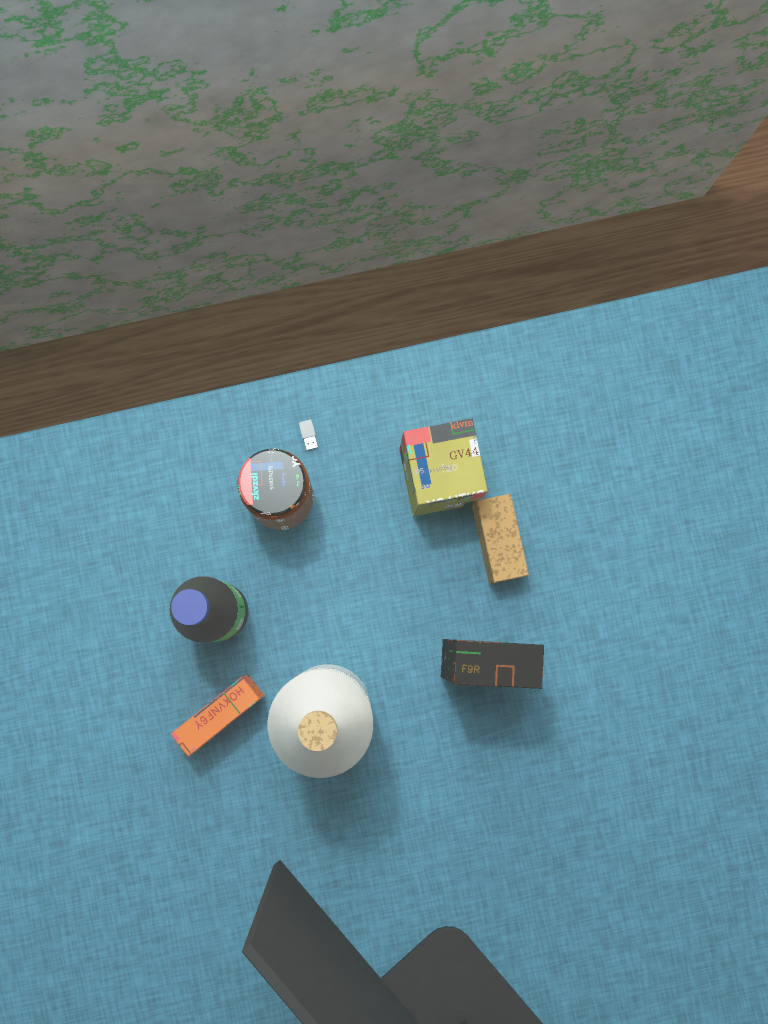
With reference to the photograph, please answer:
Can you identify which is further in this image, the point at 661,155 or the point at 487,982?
the point at 661,155

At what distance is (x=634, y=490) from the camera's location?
52.11 inches

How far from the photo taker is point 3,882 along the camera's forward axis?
1.274 metres

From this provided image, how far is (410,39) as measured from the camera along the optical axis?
4.164 feet

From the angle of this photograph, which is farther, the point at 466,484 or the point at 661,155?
the point at 661,155

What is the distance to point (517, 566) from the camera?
1.260 m

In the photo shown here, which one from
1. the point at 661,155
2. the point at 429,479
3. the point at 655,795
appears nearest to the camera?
the point at 429,479

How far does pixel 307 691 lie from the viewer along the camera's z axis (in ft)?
3.415

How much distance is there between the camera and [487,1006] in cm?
126.2

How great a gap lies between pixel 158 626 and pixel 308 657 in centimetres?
15.6

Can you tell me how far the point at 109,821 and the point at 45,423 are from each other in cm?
89.5

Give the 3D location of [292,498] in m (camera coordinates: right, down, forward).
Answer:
(-0.084, -0.012, 1.173)

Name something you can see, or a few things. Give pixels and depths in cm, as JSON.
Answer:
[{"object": "bottle", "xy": [321, 721], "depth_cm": 98.7}]

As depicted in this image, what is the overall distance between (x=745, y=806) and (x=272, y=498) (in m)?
0.574

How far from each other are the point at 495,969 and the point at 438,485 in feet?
1.594

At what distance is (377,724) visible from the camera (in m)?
1.296

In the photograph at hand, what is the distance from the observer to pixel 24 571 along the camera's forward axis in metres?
1.303

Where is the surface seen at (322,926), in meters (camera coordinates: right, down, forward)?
(-0.055, 0.371, 1.145)
